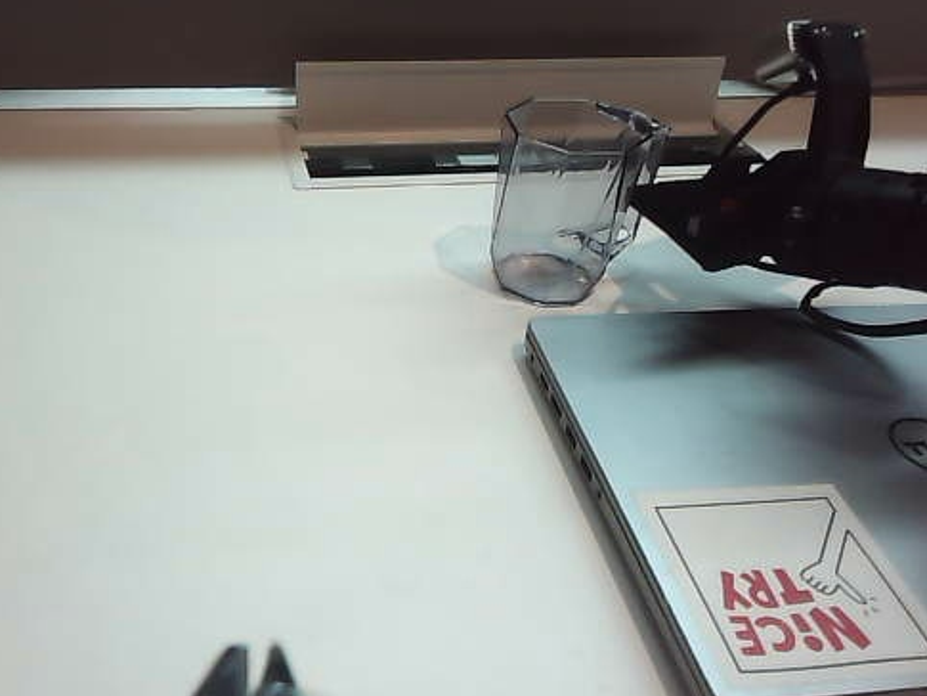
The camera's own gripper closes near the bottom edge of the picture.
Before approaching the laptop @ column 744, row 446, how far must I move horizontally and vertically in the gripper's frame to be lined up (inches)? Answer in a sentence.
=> The in-plane displacement from the gripper axis to the laptop @ column 744, row 446 amounts to 7.5 inches to the right and 6.2 inches down.
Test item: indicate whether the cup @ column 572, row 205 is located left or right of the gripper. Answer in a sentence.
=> To reach the cup @ column 572, row 205, the hand has to go right.
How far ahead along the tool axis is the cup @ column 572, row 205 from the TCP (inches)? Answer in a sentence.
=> To be level with the cup @ column 572, row 205, the gripper must still advance 15.1 inches.
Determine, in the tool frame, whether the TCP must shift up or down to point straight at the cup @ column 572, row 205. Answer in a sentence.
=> In the tool frame, the vertical direction toward the cup @ column 572, row 205 is down.
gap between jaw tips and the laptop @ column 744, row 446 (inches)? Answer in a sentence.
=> The separation between the fingertips and the laptop @ column 744, row 446 measures 14.0 inches.
